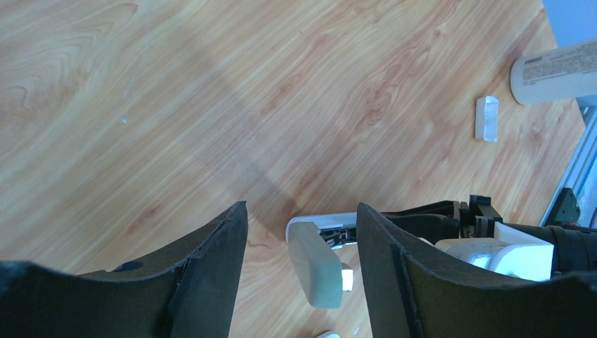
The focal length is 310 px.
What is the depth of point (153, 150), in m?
0.22
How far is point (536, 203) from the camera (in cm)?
49.5
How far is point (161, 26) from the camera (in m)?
0.22
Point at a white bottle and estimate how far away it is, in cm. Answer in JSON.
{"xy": [552, 75], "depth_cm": 40.1}
